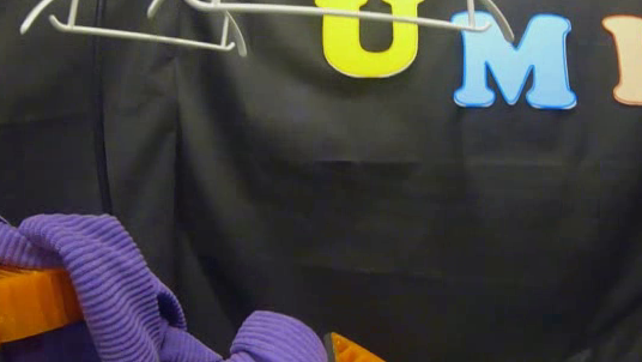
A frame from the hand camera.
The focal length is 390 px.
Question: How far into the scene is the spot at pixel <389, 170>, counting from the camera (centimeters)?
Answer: 102 cm

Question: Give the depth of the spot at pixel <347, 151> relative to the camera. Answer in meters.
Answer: 1.04 m

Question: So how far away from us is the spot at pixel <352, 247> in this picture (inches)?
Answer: 43 in

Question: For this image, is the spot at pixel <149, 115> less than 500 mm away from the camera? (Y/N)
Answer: N

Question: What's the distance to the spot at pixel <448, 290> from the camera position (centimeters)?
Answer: 102 cm

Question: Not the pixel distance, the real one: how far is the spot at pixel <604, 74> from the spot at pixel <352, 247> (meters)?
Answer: 0.91 m

